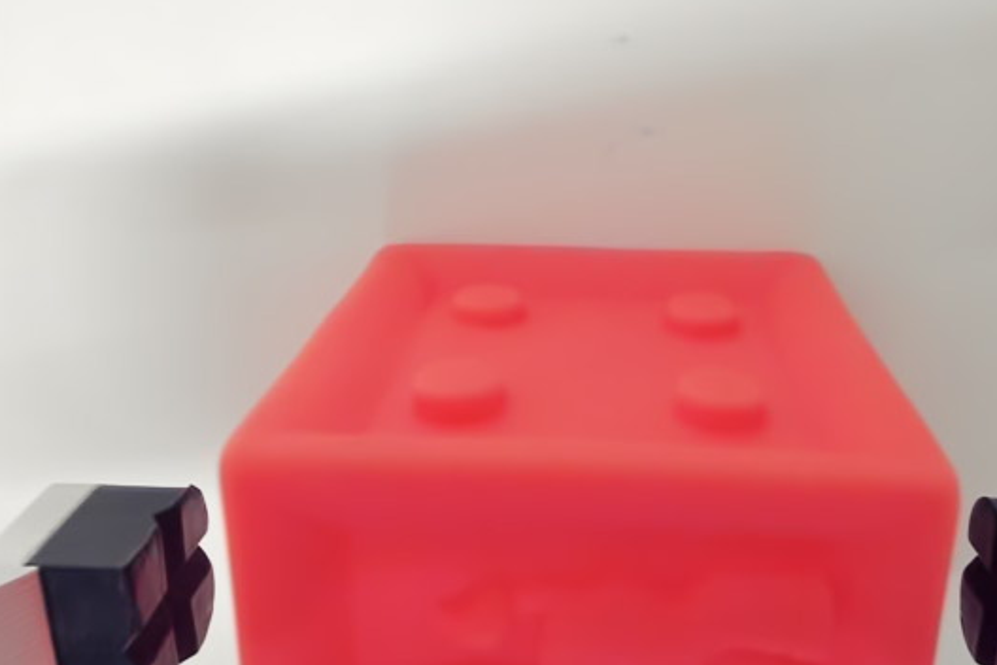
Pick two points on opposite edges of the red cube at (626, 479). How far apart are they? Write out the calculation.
True span ≈ 5.4 cm
Edge pixels: (221, 479), (956, 479)
Span in pixels = 956 - 221 = 735 px
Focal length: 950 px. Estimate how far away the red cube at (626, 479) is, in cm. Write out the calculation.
Depth = focal length × true span / span in pixels = 950 × 5.4 / 735 = 7.0 cm
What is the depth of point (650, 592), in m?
0.07
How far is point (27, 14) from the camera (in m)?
0.11
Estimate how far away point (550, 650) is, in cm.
7.6
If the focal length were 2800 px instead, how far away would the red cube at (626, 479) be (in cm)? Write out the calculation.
Depth = focal length × true span / span in pixels = 2800 × 5.4 / 735 = 20.6 cm
